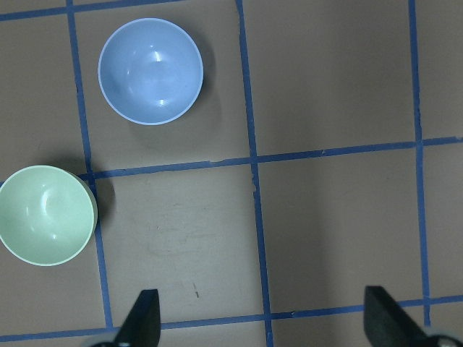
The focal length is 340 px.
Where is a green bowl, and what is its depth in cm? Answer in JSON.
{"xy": [48, 213], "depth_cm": 49.3}
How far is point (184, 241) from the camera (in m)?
0.503
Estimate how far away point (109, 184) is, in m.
0.499
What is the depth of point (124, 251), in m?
0.506
